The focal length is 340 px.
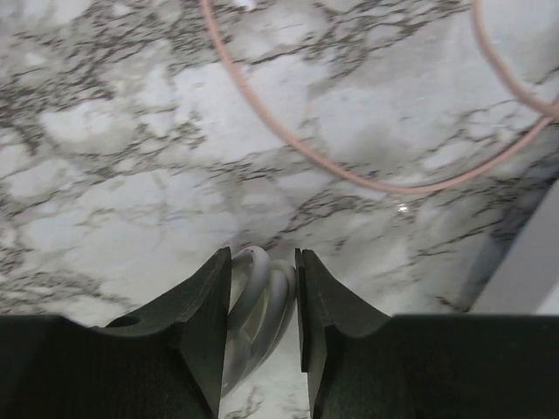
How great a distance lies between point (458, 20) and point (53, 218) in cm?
19.8

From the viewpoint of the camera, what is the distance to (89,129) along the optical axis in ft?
0.481

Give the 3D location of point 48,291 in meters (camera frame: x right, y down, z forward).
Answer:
(-0.114, 0.038, 0.165)

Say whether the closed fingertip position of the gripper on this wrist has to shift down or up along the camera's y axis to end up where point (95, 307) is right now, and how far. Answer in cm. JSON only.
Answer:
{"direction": "down", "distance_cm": 2.8}

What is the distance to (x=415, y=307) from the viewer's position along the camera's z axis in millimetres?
175

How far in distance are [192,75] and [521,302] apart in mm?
160

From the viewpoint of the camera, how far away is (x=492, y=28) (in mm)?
143

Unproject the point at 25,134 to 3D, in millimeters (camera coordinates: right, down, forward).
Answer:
(-111, -34, 146)

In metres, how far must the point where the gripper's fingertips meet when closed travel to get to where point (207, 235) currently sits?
0.032

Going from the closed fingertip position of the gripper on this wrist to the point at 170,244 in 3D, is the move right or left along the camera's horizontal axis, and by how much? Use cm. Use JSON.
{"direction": "left", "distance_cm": 4.6}

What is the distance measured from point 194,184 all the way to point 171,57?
0.054 m

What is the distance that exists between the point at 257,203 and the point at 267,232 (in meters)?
0.015

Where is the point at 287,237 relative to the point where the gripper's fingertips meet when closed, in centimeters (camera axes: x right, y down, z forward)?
(0.9, -0.7, 1.4)

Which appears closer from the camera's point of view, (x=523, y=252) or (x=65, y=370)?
(x=65, y=370)

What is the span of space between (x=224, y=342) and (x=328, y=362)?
7.4 centimetres

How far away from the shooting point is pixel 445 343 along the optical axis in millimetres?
33

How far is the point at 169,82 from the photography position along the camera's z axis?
0.143m

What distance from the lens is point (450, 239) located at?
166 mm

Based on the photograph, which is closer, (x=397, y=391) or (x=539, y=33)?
(x=397, y=391)

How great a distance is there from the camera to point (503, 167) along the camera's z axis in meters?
0.158

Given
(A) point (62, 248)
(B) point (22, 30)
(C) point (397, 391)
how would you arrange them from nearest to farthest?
(C) point (397, 391) < (B) point (22, 30) < (A) point (62, 248)

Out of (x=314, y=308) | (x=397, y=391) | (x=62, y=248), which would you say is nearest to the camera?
(x=397, y=391)

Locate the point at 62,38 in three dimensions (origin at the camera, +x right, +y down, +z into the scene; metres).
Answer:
(-0.089, -0.071, 0.137)

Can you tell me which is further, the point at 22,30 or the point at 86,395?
the point at 22,30

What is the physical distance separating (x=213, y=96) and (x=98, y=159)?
0.191 ft

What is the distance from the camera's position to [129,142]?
0.488 ft

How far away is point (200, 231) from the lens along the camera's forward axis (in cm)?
16.0
